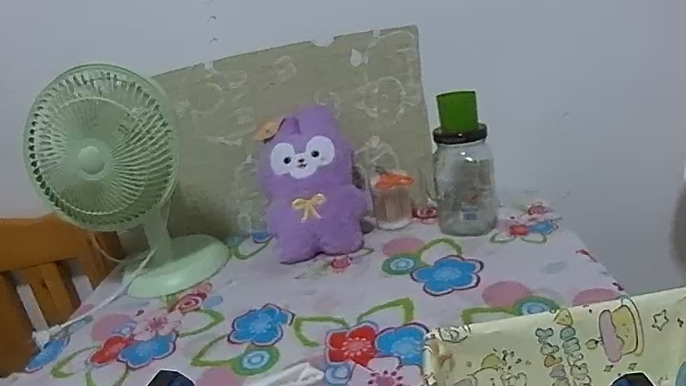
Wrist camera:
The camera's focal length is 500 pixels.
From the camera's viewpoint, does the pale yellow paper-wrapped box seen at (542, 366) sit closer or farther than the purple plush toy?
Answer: Closer.
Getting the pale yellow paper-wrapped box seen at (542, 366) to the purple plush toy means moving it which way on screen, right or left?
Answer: Left.
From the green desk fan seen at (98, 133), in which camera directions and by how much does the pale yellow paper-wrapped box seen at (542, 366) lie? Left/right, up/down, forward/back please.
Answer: Right: 44.5 centimetres / down: 20.4 centimetres / back: 19.1 centimetres.
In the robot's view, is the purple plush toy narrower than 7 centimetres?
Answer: No.
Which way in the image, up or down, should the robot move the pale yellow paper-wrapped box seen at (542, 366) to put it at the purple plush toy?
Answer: Up.
